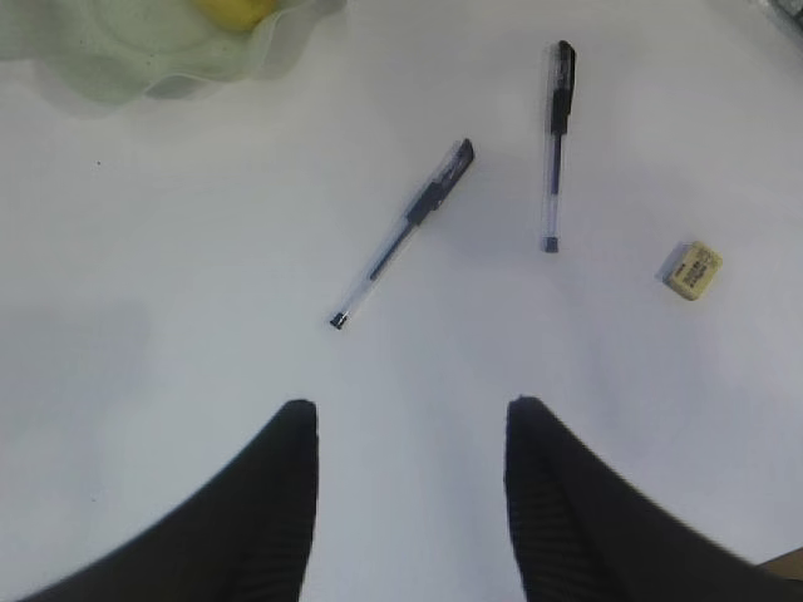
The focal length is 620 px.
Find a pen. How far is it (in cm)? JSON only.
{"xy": [458, 159], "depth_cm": 40.3}
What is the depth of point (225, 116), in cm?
40.1
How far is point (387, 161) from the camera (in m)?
0.404
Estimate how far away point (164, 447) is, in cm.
35.4
